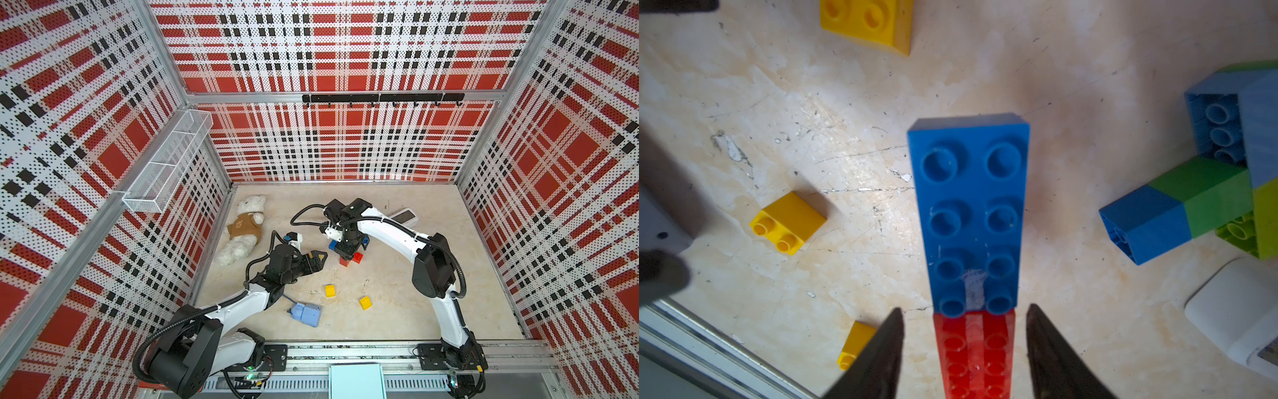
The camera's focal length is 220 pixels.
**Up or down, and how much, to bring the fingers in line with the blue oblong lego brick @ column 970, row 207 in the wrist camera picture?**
up by 2.2 inches

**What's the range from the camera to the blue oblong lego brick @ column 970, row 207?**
2.5 inches

